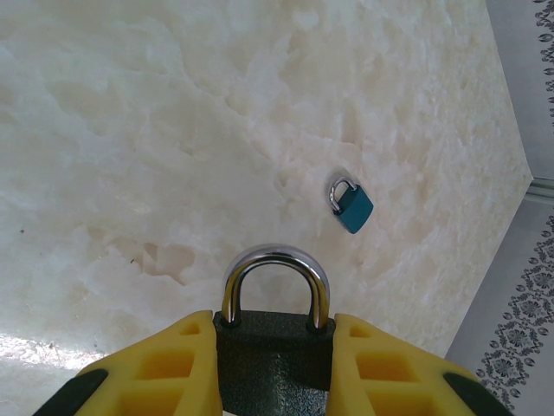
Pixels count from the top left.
closer to camera (the spot at (471, 91) vs the spot at (156, 57)) = spot at (156, 57)
the spot at (88, 94) camera distance (centimetres) = 18
distance camera to the spot at (349, 90) (centimetres) = 30
true distance the spot at (36, 283) to the spot at (544, 208) (centimetres) = 84
the spot at (544, 208) z distance from camera (centimetres) = 68
distance camera to the spot at (84, 309) (centimetres) = 21
the spot at (36, 283) z-depth (centimetres) = 19
dist the spot at (88, 94) to the spot at (471, 91) (centimetres) = 44
